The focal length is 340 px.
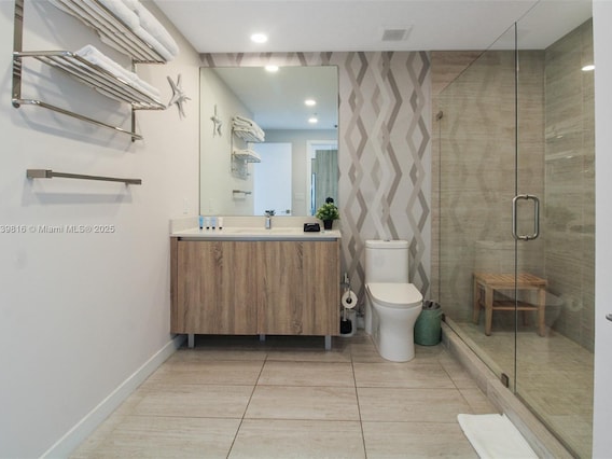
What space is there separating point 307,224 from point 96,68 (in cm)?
171

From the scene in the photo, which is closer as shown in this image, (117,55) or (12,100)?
(12,100)

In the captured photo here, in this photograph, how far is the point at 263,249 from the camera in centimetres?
241

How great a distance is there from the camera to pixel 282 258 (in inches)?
94.8

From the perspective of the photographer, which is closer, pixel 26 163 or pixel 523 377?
pixel 26 163

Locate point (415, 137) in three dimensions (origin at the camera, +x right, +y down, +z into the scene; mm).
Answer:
(952, -798, 2889)

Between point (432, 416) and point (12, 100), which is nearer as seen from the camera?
point (12, 100)

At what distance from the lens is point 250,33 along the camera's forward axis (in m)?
2.56

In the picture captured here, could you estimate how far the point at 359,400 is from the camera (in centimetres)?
186

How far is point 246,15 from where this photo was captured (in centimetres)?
230

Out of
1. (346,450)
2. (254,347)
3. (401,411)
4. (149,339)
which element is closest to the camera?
(346,450)

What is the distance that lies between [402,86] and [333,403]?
250cm

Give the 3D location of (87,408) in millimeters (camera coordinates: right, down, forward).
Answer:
(-1013, 836, 1624)

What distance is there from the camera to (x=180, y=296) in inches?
96.4

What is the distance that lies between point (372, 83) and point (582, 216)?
74.7 inches

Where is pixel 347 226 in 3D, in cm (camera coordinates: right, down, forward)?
(37, -2, 295)

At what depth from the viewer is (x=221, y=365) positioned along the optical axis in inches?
90.5

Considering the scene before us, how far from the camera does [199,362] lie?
2.34 m

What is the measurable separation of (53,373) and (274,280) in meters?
1.29

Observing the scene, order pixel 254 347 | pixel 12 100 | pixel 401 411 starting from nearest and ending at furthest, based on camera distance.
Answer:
pixel 12 100 → pixel 401 411 → pixel 254 347

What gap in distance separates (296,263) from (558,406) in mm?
1619

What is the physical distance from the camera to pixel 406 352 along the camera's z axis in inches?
91.3

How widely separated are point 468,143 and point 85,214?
100.0 inches
